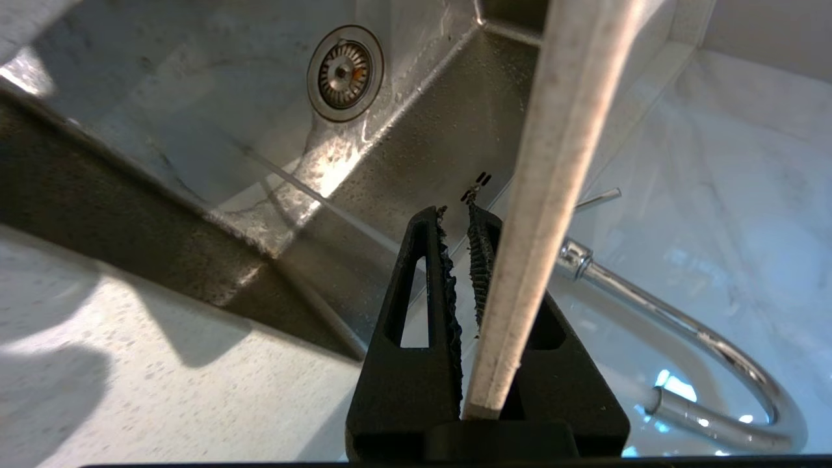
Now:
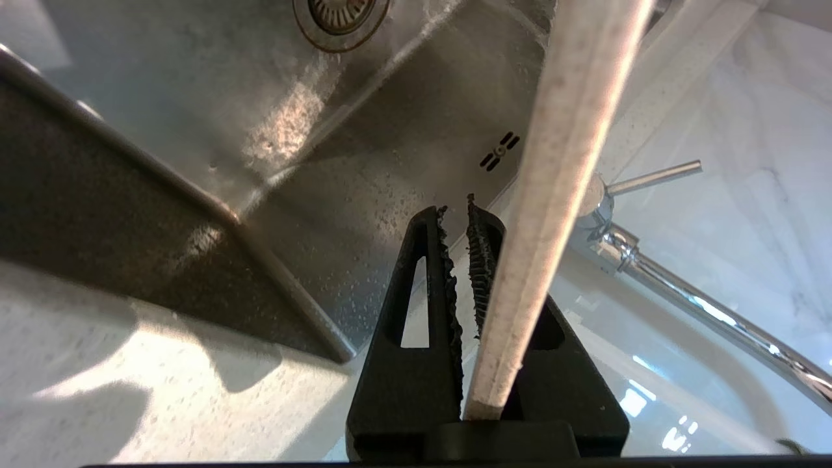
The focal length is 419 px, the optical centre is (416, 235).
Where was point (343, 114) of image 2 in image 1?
[350, 168]
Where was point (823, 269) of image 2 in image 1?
[753, 264]
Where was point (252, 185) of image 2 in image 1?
[286, 228]
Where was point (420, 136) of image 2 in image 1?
[413, 180]
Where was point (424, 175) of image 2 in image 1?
[418, 211]
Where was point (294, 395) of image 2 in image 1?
[323, 381]
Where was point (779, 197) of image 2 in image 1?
[716, 207]
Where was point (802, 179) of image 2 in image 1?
[735, 190]
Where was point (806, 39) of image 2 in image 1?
[737, 71]
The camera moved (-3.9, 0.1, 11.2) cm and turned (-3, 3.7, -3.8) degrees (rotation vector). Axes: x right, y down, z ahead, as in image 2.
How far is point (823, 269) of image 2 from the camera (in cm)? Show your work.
In image 1: (753, 264)
Lens distortion: too large to triangulate
Estimated depth ≈ 41.9 cm
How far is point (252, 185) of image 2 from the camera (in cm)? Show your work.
In image 1: (286, 228)
Lens distortion: small
With the camera's turn undone = (286, 228) rotated by (3, -3.7, 3.8) degrees = (257, 196)
Disparity in y = 196 - 185 = 11 px
Pixels from centre = 196 - 235 = -39 px
Depth = (focal length × move down - pixels from centre × move ahead) / disparity = (419 × 0.1 - (-39) × 11.2) / 11 = (41.9 - (-436.8)) / 11 = 478.7 / 11 = 43.5 cm
